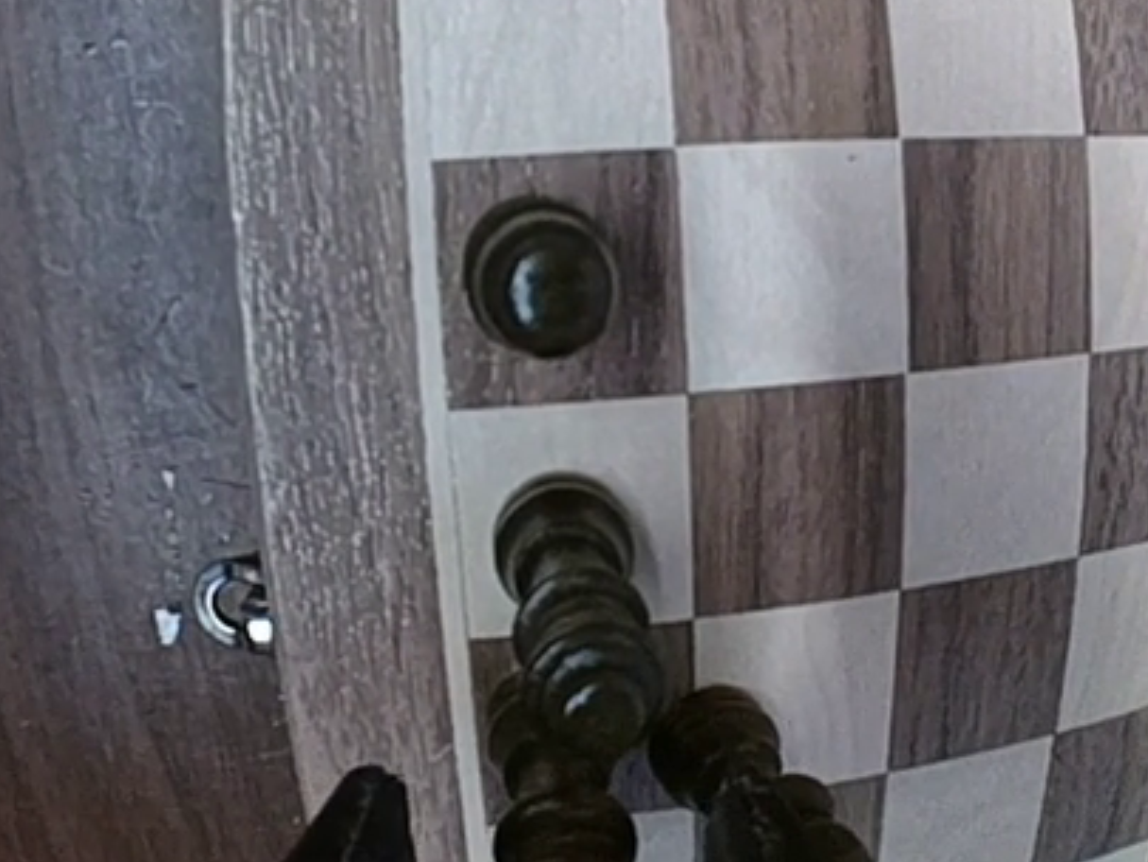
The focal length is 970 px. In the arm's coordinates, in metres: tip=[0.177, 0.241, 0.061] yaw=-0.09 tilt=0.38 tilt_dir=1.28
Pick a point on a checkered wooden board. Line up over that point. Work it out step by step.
Checkered wooden board: pixel (990, 131)
Going straight down, the gripper lands at: (557, 808)
Error right in the image ≈ 0.061 m
Error up in the image ≈ 0.074 m
Image right, in the arm's axes = (cos(yaw), sin(yaw)) = (cos(-0.09), sin(-0.09)) = (0.996, -0.090)
Image up, in the arm's axes = (-sin(yaw), cos(yaw)) = (0.090, 0.996)
Move = error right · image right + error up · image up = 0.061 · (0.996, -0.090) + 0.074 · (0.090, 0.996) = (0.067, 0.068) m
Goal = tip + move = (0.177, 0.241) + (0.067, 0.068) = (0.244, 0.309) m
Distance to move = √(0.067² + 0.068²) = 0.095 m
Lined up before moving (within 0.02 m)? 0.095 ≥ 0.02, so no
